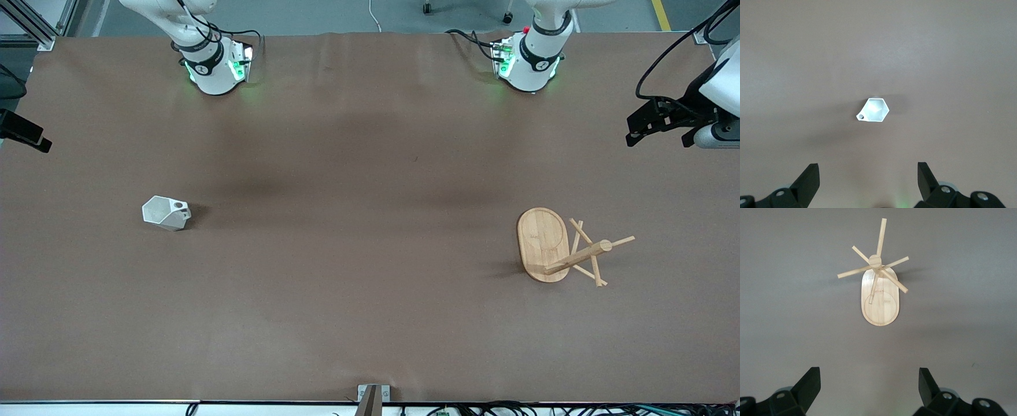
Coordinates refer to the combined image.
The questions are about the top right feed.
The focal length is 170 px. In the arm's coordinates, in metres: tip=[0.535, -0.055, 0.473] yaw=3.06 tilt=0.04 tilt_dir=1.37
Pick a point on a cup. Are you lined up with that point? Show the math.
Cup: pixel (874, 110)
Going straight down, the gripper lands at: (875, 102)
Gap right in the picture ≈ -0.004 m
Gap up in the picture ≈ -0.027 m
Picture right, in the arm's axes = (cos(yaw), sin(yaw)) = (cos(3.06), sin(3.06)) = (-0.997, 0.082)
Picture up, in the arm's axes = (-sin(yaw), cos(yaw)) = (-0.082, -0.997)
Move = gap right × picture right + gap up × picture up = -0.004 × (-0.997, 0.082) + (-0.027) × (-0.082, -0.997) = (0.006, 0.027) m
Target = tip + move = (0.535, -0.055) + (0.006, 0.027) = (0.541, -0.028) m
Distance to move = √(0.006² + 0.027²) = 0.028 m
Lined up (within 0.02 m)? 0.028 ≥ 0.02, so no
